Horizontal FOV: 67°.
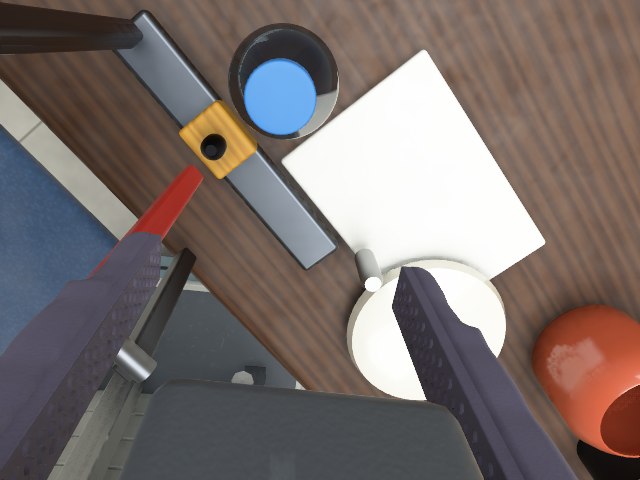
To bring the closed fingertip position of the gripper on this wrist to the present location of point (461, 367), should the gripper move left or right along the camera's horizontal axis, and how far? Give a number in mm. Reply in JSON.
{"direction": "right", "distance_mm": 47}

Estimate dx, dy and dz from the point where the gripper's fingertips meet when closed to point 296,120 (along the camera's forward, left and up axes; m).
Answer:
(0.062, -0.002, 0.068)

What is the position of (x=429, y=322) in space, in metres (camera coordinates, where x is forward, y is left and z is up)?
(0.135, -0.030, -0.023)

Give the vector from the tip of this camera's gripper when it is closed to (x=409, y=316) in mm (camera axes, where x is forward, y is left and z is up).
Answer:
(-15, -41, -13)

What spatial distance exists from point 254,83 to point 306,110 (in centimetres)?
2.7

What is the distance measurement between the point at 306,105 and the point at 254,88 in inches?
0.99

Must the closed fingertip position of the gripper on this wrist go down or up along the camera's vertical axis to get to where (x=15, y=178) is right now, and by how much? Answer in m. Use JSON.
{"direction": "up", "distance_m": 0.044}

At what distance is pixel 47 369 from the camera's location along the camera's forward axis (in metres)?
0.092

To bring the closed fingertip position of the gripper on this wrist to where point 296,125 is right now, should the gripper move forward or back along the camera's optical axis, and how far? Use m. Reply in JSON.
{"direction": "forward", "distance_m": 0.063}

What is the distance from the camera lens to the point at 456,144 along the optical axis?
1.653 feet

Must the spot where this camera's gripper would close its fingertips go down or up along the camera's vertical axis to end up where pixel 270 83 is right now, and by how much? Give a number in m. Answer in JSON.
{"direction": "up", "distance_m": 0.083}

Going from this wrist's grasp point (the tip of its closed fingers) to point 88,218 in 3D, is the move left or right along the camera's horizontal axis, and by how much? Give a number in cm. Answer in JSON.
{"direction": "left", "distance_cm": 11.8}

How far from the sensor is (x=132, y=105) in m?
0.482

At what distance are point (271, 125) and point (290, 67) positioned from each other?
2.8 cm

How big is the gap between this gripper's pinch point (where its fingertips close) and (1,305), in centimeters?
21.7

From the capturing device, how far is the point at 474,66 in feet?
1.585

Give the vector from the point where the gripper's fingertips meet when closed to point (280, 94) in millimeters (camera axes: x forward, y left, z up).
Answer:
(57, 5, 78)

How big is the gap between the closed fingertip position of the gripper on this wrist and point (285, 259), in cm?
38.6

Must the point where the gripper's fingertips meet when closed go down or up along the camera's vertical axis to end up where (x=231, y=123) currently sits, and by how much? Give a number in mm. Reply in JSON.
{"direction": "up", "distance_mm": 121}

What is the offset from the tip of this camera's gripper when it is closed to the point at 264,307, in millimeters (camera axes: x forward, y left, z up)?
(407, 52, -69)
